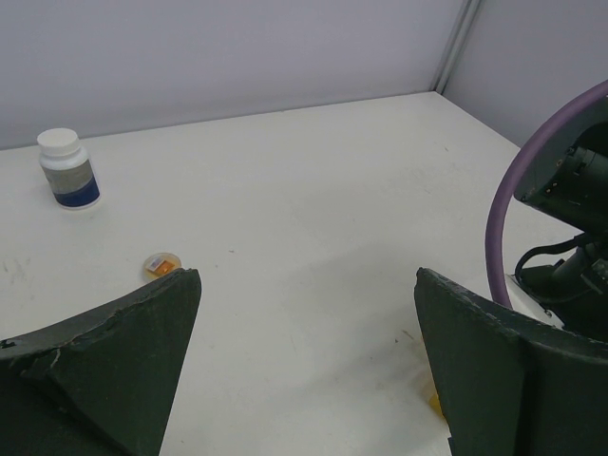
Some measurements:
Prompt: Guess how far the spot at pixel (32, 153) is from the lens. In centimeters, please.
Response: 51.2 centimeters, roughly.

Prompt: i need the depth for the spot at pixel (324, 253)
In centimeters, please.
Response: Its depth is about 45.6 centimeters.

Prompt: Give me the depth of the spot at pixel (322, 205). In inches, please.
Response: About 20.4 inches from the camera.

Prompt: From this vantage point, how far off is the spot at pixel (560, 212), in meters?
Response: The depth is 0.220 meters.

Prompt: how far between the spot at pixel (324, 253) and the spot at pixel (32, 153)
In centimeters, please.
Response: That's roughly 42.8 centimeters.

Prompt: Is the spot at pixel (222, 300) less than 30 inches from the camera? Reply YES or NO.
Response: YES

